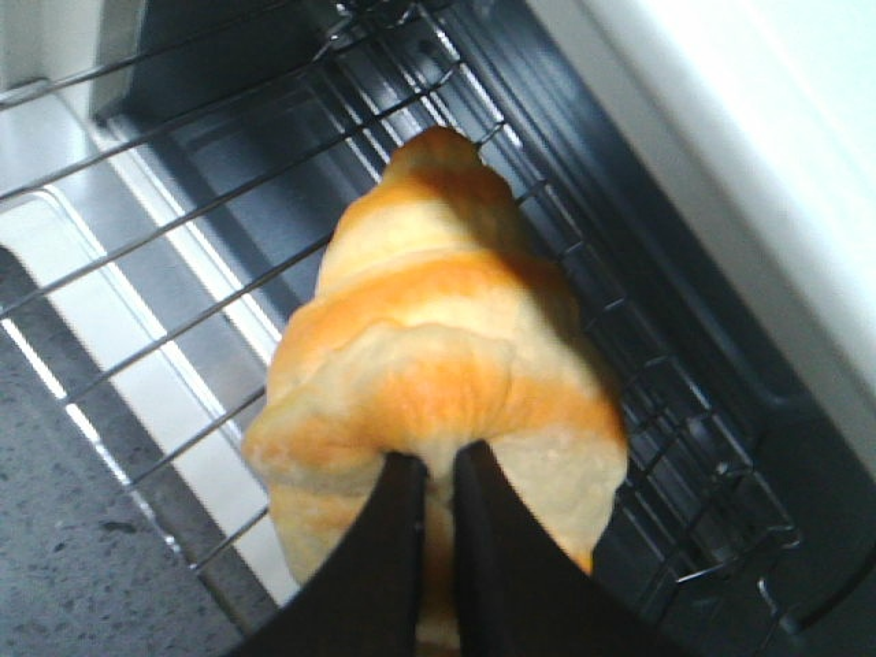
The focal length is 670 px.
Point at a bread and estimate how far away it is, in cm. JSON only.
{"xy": [435, 341], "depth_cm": 11.8}
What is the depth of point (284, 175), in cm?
24.0
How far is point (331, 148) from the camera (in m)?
0.256
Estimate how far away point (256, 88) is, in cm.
23.1
